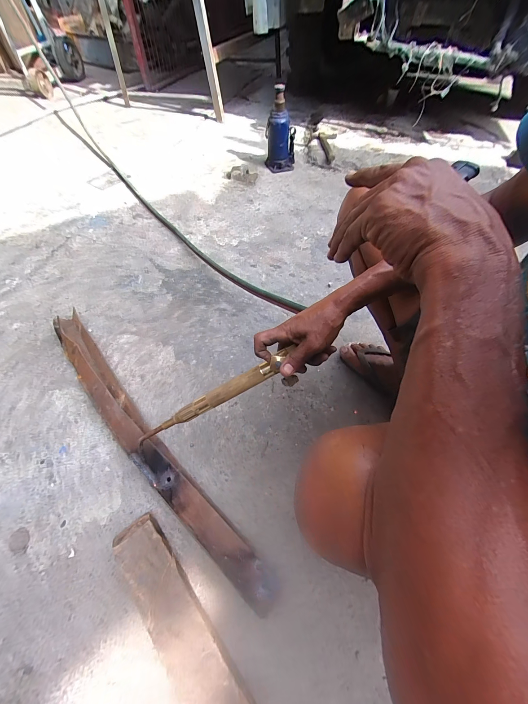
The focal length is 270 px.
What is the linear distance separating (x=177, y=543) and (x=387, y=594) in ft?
1.461

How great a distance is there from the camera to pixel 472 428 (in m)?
0.138

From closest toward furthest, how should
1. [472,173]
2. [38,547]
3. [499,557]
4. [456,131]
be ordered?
1. [499,557]
2. [472,173]
3. [38,547]
4. [456,131]

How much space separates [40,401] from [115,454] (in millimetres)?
233

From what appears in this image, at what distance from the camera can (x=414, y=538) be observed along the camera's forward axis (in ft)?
0.445

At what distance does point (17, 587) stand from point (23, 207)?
1224 mm

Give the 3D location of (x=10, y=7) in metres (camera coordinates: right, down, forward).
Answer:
(-1.362, -1.851, 1.445)

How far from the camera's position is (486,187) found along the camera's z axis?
122.2 centimetres

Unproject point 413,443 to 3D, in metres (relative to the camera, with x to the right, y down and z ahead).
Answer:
(0.083, 0.051, 0.148)

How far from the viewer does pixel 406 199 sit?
18.2 cm

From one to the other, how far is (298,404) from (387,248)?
47.2cm

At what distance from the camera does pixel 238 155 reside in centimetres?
134.5

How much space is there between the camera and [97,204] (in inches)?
40.56

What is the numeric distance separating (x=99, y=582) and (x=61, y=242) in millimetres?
982

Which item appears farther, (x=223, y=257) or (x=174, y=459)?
(x=223, y=257)

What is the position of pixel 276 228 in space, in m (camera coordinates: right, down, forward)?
(0.048, -0.460, 1.004)

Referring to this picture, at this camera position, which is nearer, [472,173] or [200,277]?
[472,173]

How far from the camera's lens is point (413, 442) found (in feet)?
0.488

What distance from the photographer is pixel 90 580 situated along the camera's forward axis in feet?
1.465

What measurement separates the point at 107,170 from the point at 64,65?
4.895ft

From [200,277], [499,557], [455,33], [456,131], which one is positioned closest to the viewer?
[499,557]

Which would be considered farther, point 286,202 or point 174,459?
point 286,202

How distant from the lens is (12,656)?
399 mm
